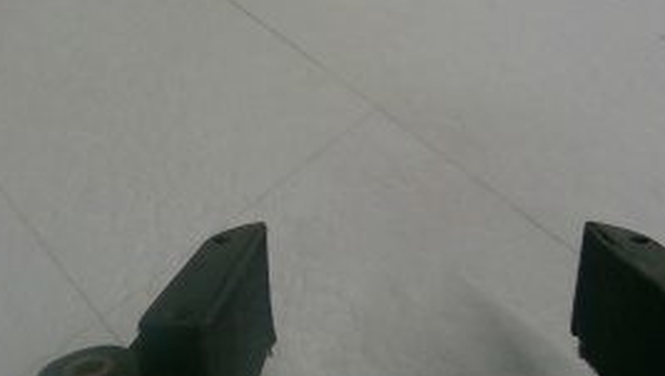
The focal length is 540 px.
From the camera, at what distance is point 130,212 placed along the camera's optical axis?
14.7 centimetres

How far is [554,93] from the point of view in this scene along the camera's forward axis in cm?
16.2

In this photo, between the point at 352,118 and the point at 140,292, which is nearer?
the point at 140,292

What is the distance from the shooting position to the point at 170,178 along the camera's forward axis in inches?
5.99

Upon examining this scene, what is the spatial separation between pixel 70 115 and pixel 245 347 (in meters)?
0.115

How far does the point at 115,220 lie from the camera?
0.146 m

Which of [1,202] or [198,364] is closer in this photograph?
[198,364]

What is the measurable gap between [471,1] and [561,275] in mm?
104

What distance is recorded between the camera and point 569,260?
0.131 m

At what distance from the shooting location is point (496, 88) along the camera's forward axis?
0.540 feet

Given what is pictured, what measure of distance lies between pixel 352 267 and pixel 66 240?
2.90 inches

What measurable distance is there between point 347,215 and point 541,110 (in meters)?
0.067

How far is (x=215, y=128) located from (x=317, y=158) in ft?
0.105

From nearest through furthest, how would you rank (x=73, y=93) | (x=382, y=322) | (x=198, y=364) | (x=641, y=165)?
1. (x=198, y=364)
2. (x=382, y=322)
3. (x=641, y=165)
4. (x=73, y=93)

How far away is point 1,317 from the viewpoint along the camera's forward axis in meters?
0.132

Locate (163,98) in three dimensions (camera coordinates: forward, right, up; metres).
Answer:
(0.170, -0.050, 0.027)

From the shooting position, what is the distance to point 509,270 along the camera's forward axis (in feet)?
0.427

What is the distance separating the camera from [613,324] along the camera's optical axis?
7.7 cm

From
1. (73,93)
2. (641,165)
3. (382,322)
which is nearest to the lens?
(382,322)

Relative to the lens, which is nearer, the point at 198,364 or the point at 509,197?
the point at 198,364

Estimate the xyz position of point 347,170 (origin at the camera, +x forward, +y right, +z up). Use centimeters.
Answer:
(15.0, 0.4, 0.5)

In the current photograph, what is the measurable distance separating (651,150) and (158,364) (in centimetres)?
14.2

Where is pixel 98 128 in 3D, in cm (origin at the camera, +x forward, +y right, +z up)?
(16.4, -6.7, 1.7)
